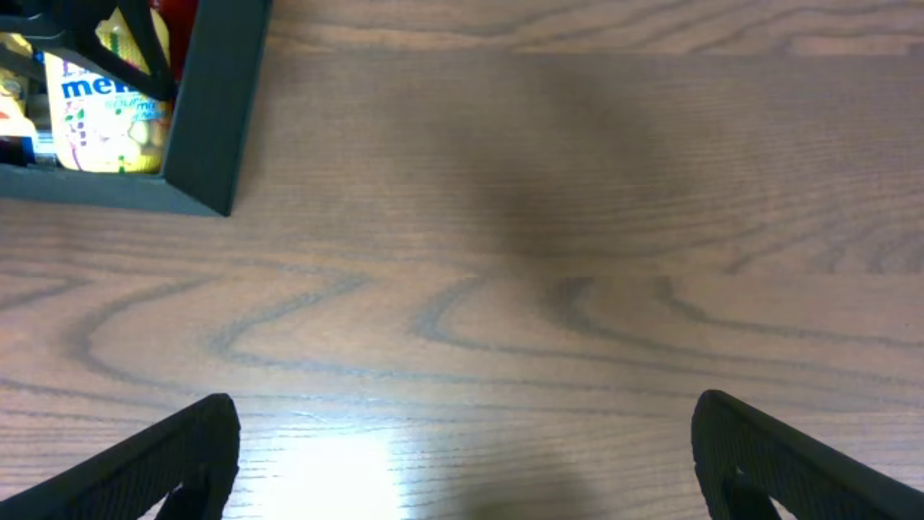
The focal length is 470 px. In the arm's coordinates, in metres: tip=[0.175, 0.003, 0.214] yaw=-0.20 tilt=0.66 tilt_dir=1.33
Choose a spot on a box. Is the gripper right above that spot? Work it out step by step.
Box: at (191, 188)
Where the gripper would land: (448, 386)
Gap right in the image: about -0.158 m
Gap up in the image: about 0.117 m
Image right, in the arm's axes = (cos(yaw), sin(yaw)) = (cos(-0.20), sin(-0.20)) = (0.980, -0.199)
Image up, in the arm's axes = (-sin(yaw), cos(yaw)) = (0.199, 0.980)
Move = gap right * image right + gap up * image up = -0.158 * (0.980, -0.199) + 0.117 * (0.199, 0.980) = (-0.132, 0.146) m
Target = tip + move = (0.175, 0.003) + (-0.132, 0.146) = (0.043, 0.149) m
Distance to move = sqrt((-0.132)^2 + 0.146^2) = 0.197 m
Lined up (within 0.02 m)? 0.197 >= 0.02, so no
